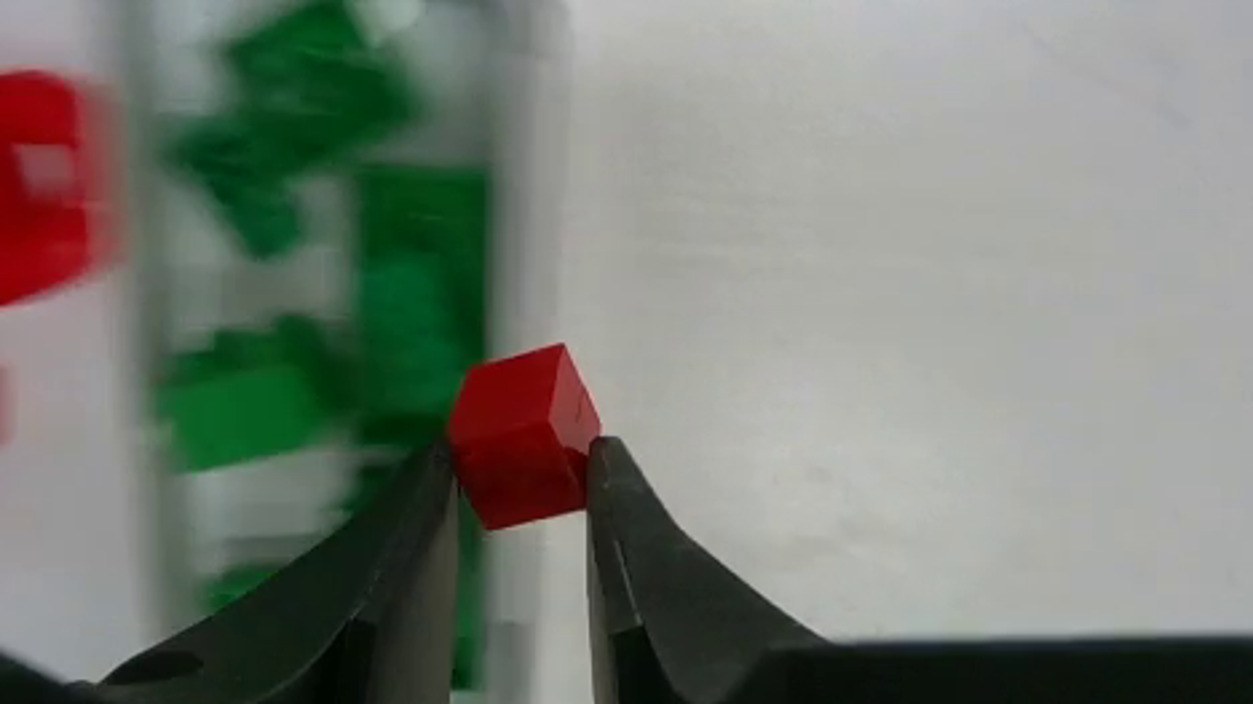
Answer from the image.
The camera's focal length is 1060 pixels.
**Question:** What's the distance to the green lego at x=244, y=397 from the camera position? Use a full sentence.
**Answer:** In this image, the depth of the green lego at x=244, y=397 is roughly 214 mm.

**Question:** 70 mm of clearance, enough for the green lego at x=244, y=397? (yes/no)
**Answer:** yes

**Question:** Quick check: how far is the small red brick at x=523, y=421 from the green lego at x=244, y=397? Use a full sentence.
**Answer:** The small red brick at x=523, y=421 and the green lego at x=244, y=397 are 101 mm apart.

